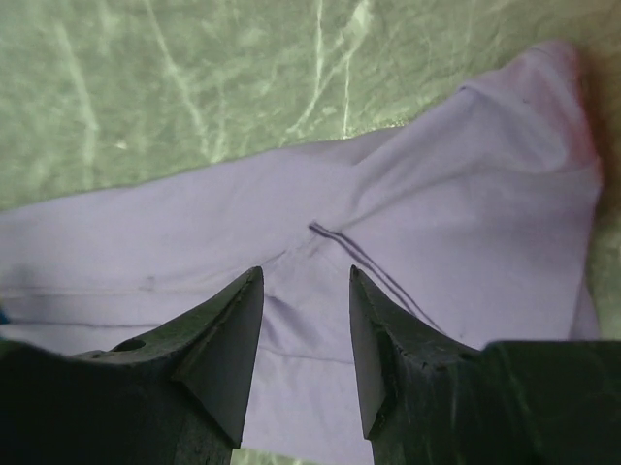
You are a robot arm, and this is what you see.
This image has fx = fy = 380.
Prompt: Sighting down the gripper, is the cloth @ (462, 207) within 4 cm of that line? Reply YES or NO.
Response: NO

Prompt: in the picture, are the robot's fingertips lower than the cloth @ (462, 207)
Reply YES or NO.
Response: YES

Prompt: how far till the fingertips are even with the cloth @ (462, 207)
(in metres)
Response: 0.060 m

